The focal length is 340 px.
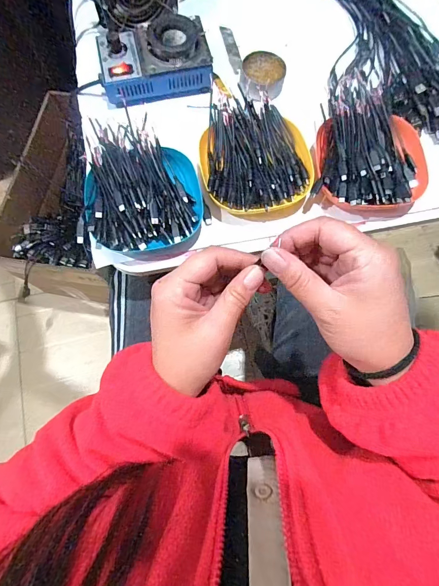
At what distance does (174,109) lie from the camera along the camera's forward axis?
465 mm

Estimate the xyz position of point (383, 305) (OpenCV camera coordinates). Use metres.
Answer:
(0.105, 0.008, 0.219)

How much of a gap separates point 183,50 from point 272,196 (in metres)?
0.24

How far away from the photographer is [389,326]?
220 mm

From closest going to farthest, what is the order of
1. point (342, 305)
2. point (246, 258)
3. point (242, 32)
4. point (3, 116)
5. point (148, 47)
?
point (342, 305)
point (246, 258)
point (148, 47)
point (242, 32)
point (3, 116)

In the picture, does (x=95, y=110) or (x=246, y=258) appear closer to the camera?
(x=246, y=258)

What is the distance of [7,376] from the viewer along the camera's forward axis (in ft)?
2.89

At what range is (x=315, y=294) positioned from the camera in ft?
0.75

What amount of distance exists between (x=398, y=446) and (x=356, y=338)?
2.96 inches

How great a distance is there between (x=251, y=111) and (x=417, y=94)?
0.782ft

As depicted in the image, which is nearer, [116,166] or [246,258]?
[246,258]

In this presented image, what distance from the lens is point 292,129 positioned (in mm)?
441

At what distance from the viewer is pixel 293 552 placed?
0.18 m

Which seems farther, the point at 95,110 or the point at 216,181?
the point at 95,110

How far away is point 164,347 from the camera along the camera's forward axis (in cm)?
23.9

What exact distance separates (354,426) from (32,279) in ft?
2.88

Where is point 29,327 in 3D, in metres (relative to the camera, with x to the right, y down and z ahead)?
(-0.502, 0.091, 0.898)

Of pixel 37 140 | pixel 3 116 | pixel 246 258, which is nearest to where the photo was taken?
pixel 246 258

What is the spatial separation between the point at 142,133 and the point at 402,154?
1.097ft

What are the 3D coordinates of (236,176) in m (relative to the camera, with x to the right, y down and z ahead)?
(0.021, -0.144, 0.422)

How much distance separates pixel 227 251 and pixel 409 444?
0.17m

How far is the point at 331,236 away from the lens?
0.23 m

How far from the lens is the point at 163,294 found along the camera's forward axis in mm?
232
